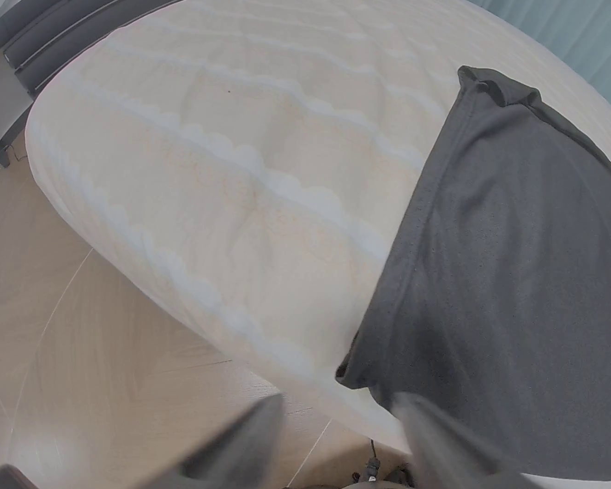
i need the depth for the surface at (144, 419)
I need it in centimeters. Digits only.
41.2
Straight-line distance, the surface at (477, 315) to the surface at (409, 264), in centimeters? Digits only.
4.7
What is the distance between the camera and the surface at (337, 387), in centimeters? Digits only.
10.4
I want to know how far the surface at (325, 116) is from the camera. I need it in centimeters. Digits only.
16.6
